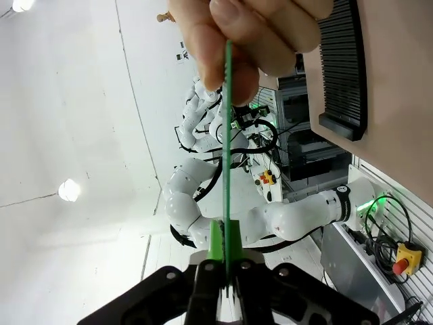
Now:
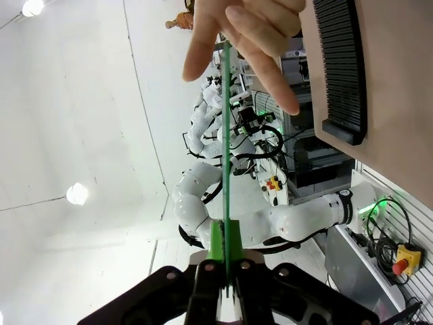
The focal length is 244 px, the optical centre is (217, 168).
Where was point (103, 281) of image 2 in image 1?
[97, 278]
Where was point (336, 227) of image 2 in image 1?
[333, 224]
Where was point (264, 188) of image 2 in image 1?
[257, 182]
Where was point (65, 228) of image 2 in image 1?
[59, 225]
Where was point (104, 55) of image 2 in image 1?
[95, 49]
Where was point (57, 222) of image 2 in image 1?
[50, 219]
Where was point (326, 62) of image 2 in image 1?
[323, 54]
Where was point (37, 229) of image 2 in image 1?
[30, 227]
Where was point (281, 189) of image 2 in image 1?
[274, 183]
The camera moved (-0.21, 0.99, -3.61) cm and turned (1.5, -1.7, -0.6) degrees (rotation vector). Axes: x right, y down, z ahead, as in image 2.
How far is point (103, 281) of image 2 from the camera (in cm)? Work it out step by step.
Same point in image 1: (97, 278)
Lens distortion: too large to triangulate
Estimated depth ≈ 313.6 cm
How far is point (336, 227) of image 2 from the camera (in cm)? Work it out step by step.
Same point in image 1: (333, 224)
Lens distortion: too large to triangulate
Estimated depth ≈ 99.6 cm
